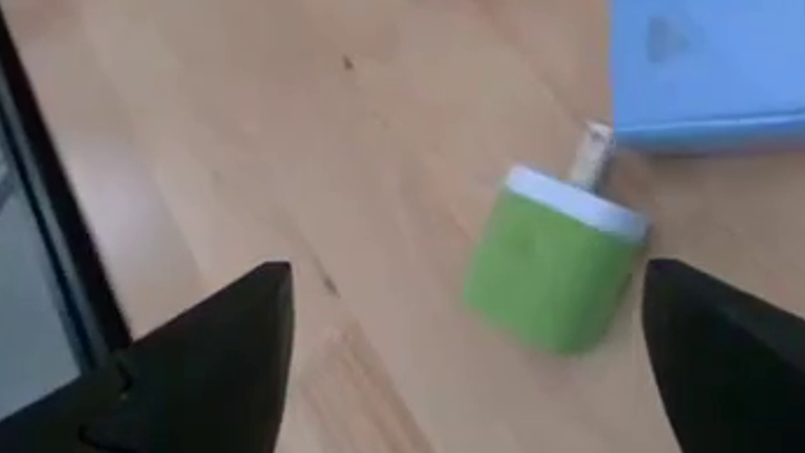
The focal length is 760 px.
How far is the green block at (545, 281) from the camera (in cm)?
18.2
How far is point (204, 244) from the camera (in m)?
0.290
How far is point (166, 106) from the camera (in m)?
0.316
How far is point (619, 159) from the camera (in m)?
0.206
